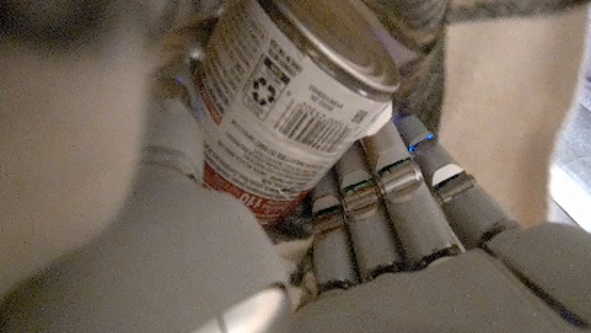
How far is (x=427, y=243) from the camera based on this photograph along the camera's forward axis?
0.084 metres

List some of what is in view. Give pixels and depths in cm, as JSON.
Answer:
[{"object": "can", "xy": [291, 95], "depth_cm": 9.2}]

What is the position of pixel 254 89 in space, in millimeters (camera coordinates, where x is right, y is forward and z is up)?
(-11, 94, 20)

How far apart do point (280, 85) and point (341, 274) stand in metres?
0.053

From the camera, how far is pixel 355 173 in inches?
4.49

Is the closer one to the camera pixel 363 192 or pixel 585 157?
pixel 363 192

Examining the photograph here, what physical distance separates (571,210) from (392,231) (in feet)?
1.339

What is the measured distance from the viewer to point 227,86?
9.8cm

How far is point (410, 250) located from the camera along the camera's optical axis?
0.284 feet

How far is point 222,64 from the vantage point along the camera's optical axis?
0.319 feet

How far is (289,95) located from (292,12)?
0.019 metres

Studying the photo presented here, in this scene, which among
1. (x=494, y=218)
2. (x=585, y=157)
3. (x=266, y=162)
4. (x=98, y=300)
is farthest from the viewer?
(x=585, y=157)

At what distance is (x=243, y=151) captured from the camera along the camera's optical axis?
4.02 inches

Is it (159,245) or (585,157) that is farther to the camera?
(585,157)

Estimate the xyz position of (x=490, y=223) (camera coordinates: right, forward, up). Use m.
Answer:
(0.053, 0.082, -0.014)

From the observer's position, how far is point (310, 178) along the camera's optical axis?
11.0 cm

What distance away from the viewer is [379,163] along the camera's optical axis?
10.9cm
